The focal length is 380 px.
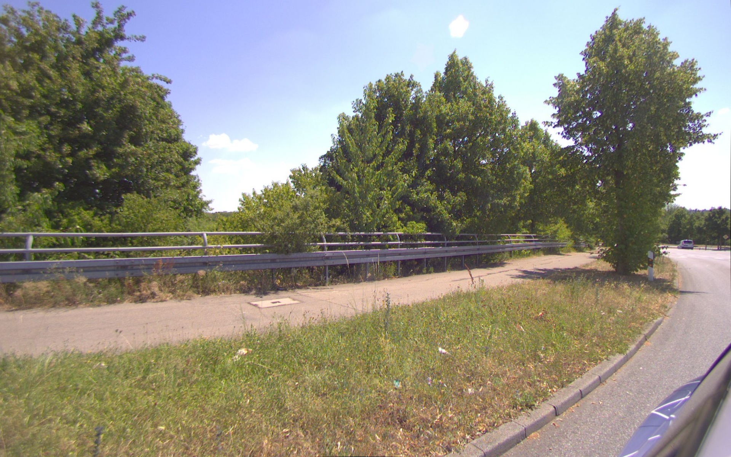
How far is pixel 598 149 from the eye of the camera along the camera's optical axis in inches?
497

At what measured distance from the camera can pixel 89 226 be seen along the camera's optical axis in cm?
788

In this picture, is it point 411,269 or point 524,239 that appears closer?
point 411,269

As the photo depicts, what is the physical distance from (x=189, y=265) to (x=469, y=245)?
9.79 m

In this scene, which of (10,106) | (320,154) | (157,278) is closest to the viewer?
(157,278)

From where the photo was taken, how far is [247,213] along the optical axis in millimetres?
9366

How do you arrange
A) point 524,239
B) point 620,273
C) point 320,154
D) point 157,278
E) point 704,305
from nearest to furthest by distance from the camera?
1. point 157,278
2. point 704,305
3. point 620,273
4. point 320,154
5. point 524,239

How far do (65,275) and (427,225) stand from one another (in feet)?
30.7

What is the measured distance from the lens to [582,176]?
1307cm

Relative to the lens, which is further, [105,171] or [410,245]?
[410,245]

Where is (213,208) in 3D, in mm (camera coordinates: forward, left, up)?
(14203, 5515, 577)

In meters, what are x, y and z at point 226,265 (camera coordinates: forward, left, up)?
(7.35, 2.61, -0.77)

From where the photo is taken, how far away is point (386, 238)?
1061 centimetres

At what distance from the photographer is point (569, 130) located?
499 inches

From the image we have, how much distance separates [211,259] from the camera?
23.5 feet

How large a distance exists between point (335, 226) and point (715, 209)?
91224 millimetres

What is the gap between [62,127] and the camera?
28.4ft

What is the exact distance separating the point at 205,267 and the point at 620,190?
12.5m

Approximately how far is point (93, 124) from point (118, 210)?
2406mm

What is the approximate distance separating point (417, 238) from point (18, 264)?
9.02m

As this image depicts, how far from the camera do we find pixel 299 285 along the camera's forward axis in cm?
822

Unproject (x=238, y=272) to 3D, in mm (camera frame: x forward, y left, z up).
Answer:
(8028, 2602, -983)

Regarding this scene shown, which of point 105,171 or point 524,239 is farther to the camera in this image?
point 524,239
